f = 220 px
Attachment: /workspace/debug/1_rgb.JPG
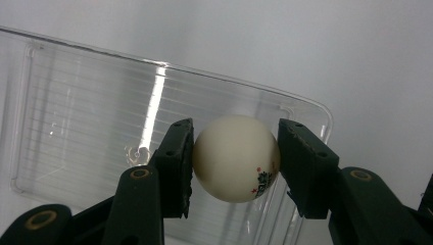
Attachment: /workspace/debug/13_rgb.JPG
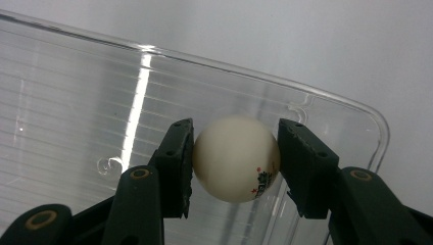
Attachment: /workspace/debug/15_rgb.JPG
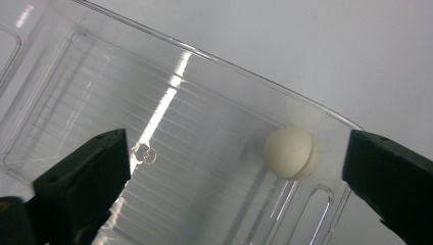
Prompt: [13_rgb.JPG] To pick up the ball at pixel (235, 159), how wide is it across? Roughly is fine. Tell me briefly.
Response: The true width of the ball at pixel (235, 159) is 0.03 metres.

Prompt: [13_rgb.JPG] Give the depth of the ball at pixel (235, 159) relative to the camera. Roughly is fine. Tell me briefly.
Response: The distance from the camera to the ball at pixel (235, 159) is 0.08 metres.

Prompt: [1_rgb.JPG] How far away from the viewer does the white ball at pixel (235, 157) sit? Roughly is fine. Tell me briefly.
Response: From the lens, the white ball at pixel (235, 157) is about 0.08 metres away.

